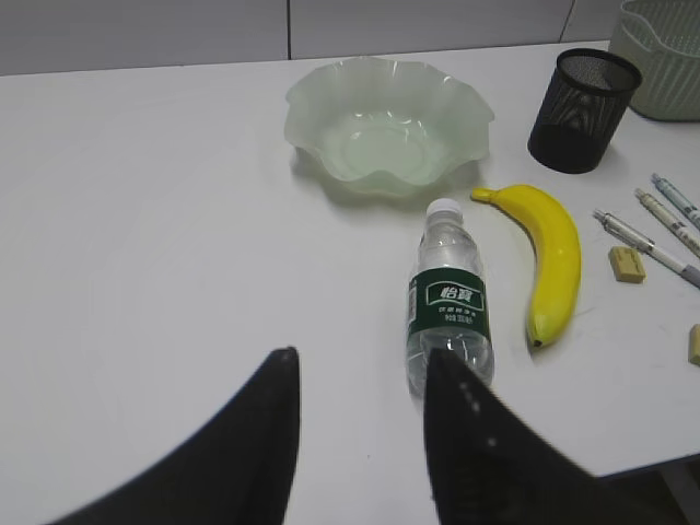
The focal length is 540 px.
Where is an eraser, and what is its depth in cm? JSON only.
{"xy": [626, 259], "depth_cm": 47.2}
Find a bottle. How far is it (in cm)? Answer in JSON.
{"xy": [448, 316], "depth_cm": 36.2}
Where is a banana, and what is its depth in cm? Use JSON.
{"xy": [545, 219], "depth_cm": 47.3}
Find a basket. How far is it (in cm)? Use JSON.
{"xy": [660, 19], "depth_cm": 69.6}
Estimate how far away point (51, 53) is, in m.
0.638
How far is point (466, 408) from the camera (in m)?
0.090
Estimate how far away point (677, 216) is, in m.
0.533
